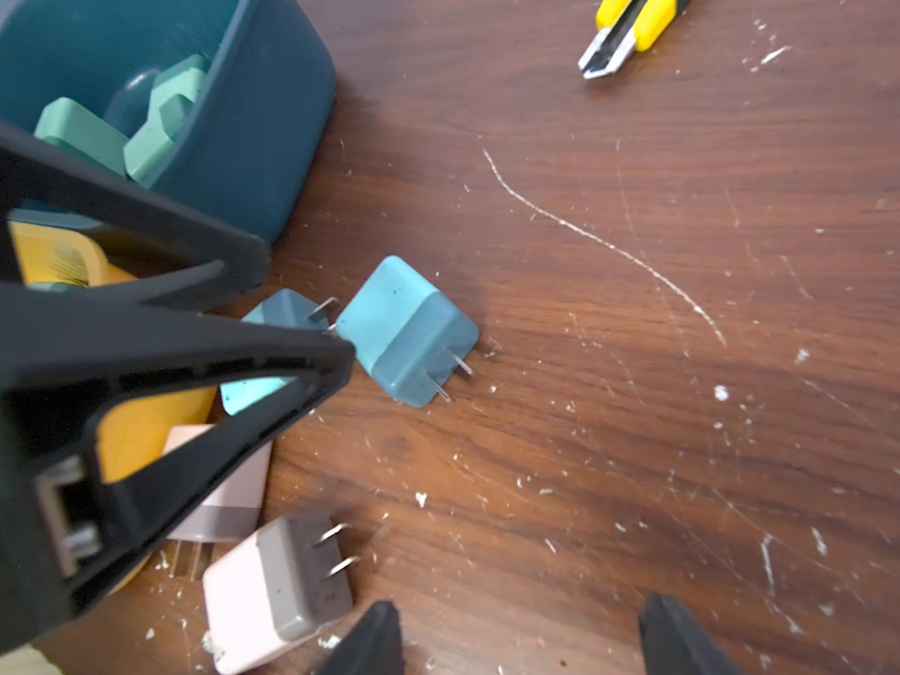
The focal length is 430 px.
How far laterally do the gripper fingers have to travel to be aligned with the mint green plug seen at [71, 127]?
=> Left 28.1 centimeters.
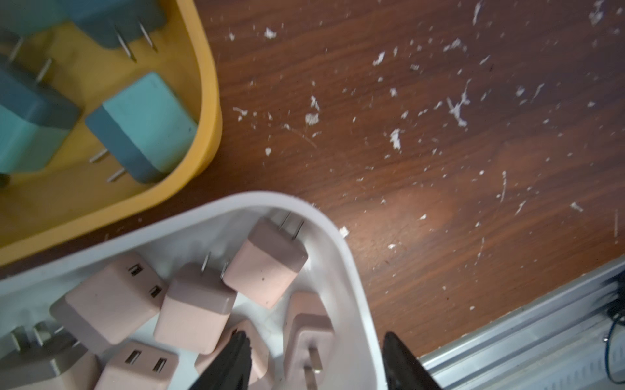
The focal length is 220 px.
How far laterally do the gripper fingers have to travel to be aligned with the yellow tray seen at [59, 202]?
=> Left 15.9 centimeters.
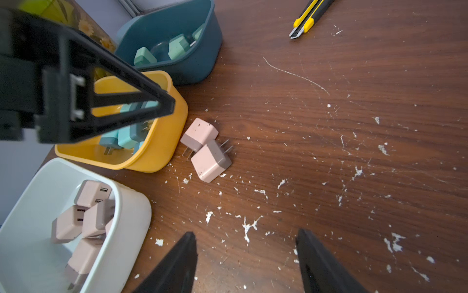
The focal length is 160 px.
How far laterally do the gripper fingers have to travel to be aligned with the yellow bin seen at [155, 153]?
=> Left 13.6 centimeters.
